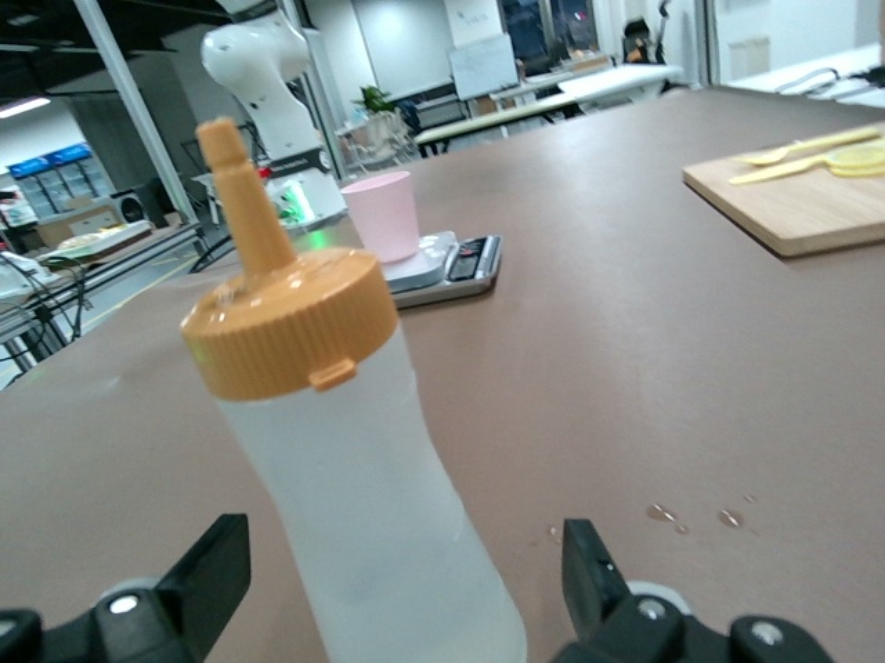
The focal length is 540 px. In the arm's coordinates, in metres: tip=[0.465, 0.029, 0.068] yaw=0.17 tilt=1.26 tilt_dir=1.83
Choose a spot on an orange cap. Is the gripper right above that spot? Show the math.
Orange cap: at (291, 325)
Spot straight below the gripper: (410, 528)
Gap right in the picture ≈ -0.001 m
Gap up in the picture ≈ -0.020 m, after correcting for the viewing angle (in raw pixels, the point is above the landing spot)
Picture right, in the arm's axes = (cos(yaw), sin(yaw)) = (cos(0.17), sin(0.17)) = (0.986, 0.169)
Picture up, in the arm's axes = (-sin(yaw), cos(yaw)) = (-0.169, 0.986)
Move = gap right × picture right + gap up × picture up = -0.001 × (0.986, 0.169) + (-0.020) × (-0.169, 0.986) = (0.002, -0.020) m
Target = tip + move = (0.465, 0.029) + (0.002, -0.020) = (0.467, 0.009) m
Distance to move = √(0.002² + (-0.020)²) = 0.02010 m
Lined up (within 0.02 m)? 0.02010 ≥ 0.02, so no
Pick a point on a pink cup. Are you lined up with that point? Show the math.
Pink cup: at (382, 199)
Spot straight below the gripper: (410, 528)
Gap right in the picture ≈ -0.041 m
Gap up in the picture ≈ 0.428 m
Picture right, in the arm's axes = (cos(yaw), sin(yaw)) = (cos(0.17), sin(0.17)) = (0.986, 0.169)
Picture up, in the arm's axes = (-sin(yaw), cos(yaw)) = (-0.169, 0.986)
Move = gap right × picture right + gap up × picture up = -0.041 × (0.986, 0.169) + 0.428 × (-0.169, 0.986) = (-0.113, 0.415) m
Target = tip + move = (0.465, 0.029) + (-0.113, 0.415) = (0.352, 0.444) m
Distance to move = √((-0.113)² + 0.415²) = 0.430 m
Lined up (within 0.02 m)? 0.430 ≥ 0.02, so no
